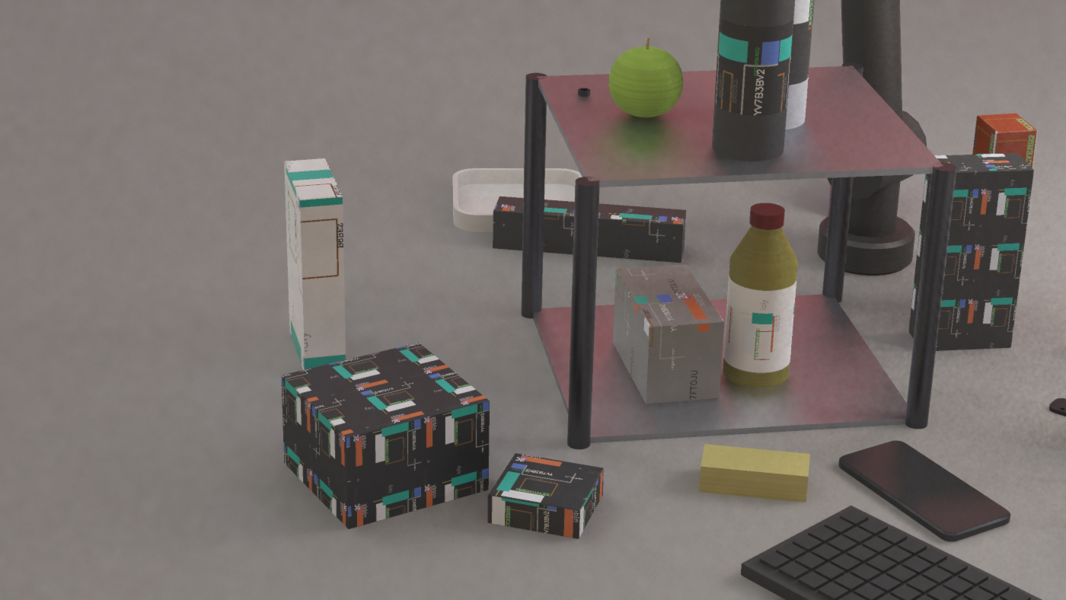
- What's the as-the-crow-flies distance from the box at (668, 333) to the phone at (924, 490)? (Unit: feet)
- about 0.9 ft
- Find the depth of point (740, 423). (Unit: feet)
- about 5.9 ft
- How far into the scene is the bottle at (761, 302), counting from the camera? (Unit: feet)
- about 6.0 ft
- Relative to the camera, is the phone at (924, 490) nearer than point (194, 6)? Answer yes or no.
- yes
